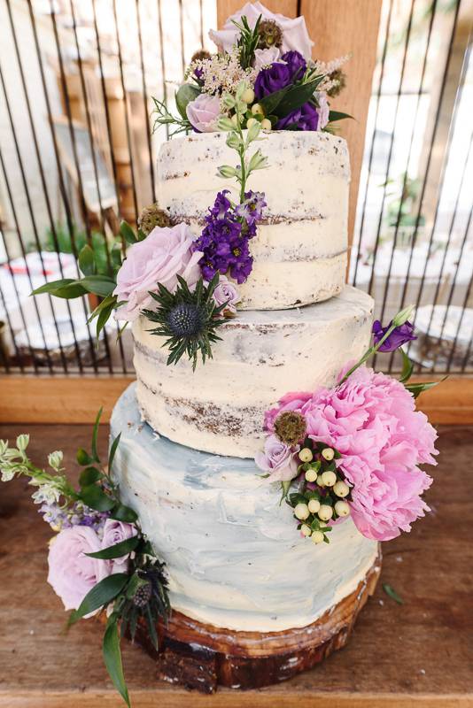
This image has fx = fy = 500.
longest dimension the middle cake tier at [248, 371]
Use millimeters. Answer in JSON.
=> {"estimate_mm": 210}
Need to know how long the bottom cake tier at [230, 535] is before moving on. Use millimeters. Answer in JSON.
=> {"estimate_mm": 259}
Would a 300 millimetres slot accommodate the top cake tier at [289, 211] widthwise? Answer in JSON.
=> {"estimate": true}
